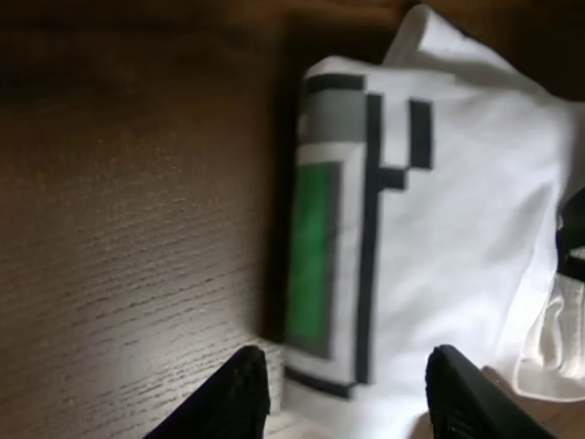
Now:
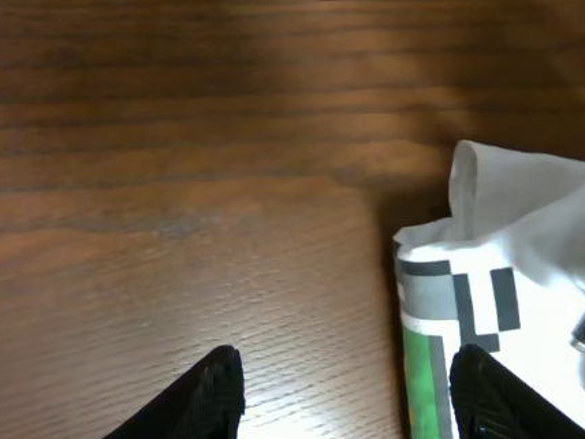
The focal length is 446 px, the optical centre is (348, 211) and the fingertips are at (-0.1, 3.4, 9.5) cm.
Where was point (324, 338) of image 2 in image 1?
[222, 227]
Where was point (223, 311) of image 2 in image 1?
[93, 197]
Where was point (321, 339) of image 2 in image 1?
[219, 229]
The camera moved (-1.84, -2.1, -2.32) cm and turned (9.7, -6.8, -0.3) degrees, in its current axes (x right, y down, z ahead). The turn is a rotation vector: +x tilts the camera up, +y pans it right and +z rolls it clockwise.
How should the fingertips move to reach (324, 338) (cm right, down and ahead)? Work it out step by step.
Same point in image 1: (222, 227)
Lens distortion: small
Corrected for the turn = (222, 227) rotated by (-9.7, 6.8, 0.3) degrees = (275, 302)
Parallax in x = 275 - 324 = -49 px
Pixels from centre = 275 - 348 = -73 px
Depth = (focal length * move right - pixels from centre * move ahead) / parallax = (446 * (-1.84) - (-73) * (-2.32)) / (-49) = (-820.64 - 169.36) / (-49) = -990 / (-49) = 20.2 cm
Right of the camera = (x - centre x) * depth / focal length = (324 - 348) * 20.2 / 446 = -1.1 cm
Down from the camera = (y - centre y) * depth / focal length = (338 - 211) * 20.2 / 446 = 5.8 cm
Offset = (right, down, depth) - fingertips = (-1.1, 5.8, 20.2) - (-0.1, 3.4, 9.5) = (-1.0, 2.4, 10.7) cm
If I closed now, would that point be between the fingertips? no
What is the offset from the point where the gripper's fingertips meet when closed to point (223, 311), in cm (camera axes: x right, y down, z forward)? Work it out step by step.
Same point in image 1: (93, 197)
Lens distortion: small
Corrected for the turn = (93, 197) rotated by (-9.7, 6.8, 0.3) degrees = (157, 270)
Parallax in x = 157 - 223 = -66 px
Pixels from centre = 157 - 348 = -191 px
Depth = (focal length * move right - pixels from centre * move ahead) / parallax = (446 * (-1.84) - (-191) * (-2.32)) / (-66) = (-820.64 - 443.12) / (-66) = -1263.76 / (-66) = 19.1 cm
Right of the camera = (x - centre x) * depth / focal length = (223 - 348) * 19.1 / 446 = -5.4 cm
Down from the camera = (y - centre y) * depth / focal length = (311 - 211) * 19.1 / 446 = 4.3 cm
Offset = (right, down, depth) - fingertips = (-5.4, 4.3, 19.1) - (-0.1, 3.4, 9.5) = (-5.3, 0.9, 9.6) cm
If I closed now, would that point be between the fingertips? no
